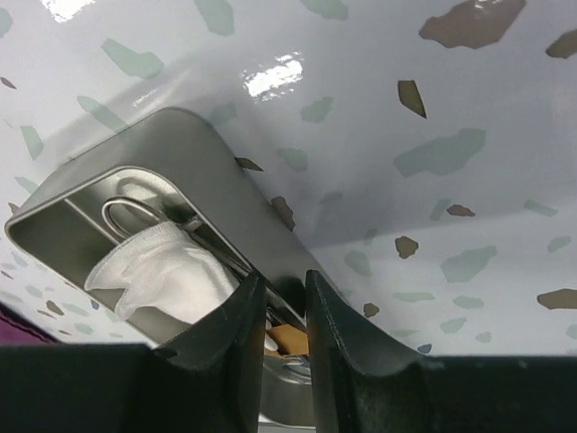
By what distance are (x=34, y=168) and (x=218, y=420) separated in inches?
5.97

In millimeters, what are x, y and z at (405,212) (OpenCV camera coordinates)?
(40, -1, 135)

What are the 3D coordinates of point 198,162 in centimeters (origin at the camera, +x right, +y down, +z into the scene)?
(-2.7, -1.6, 11.9)

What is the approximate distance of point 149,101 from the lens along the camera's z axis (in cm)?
12.6

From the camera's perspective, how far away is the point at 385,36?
0.317 feet

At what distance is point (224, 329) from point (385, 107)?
0.07 m

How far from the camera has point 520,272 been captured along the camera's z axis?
14.3 cm

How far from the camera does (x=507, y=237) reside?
0.13 meters

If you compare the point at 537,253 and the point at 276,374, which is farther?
the point at 276,374

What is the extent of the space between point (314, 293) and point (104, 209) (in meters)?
0.09

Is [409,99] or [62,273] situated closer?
[409,99]

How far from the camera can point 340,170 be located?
0.13m

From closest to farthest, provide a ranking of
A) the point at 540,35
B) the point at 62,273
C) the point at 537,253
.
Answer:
1. the point at 540,35
2. the point at 537,253
3. the point at 62,273

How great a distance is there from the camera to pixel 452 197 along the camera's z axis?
126 mm

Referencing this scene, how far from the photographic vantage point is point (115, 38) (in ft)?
0.37

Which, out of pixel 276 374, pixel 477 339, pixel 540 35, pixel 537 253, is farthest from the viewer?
pixel 276 374

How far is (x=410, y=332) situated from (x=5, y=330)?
311 mm

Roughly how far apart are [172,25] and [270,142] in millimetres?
42

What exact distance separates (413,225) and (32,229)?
0.455ft

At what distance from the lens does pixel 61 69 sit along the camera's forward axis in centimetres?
12.5

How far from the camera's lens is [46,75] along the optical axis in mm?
128

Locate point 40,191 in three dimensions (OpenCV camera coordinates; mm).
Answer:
(-87, -9, 138)

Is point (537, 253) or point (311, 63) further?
point (537, 253)
